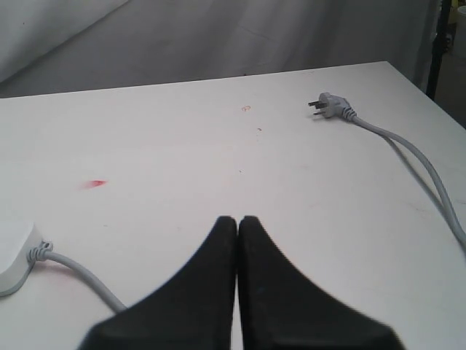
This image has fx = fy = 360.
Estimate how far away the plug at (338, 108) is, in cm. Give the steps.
Physical span: about 5.9 cm
Edge pixels: (314, 101), (355, 113)
Span in pixels = sqrt((355 - 314)^2 + (113 - 101)^2) = 43 px
Depth = focal length * physical span / span in pixels = 360 * 5.9 / 43 = 49.4 cm
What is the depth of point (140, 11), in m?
0.85
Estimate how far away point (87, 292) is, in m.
0.31
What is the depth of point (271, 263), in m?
0.09
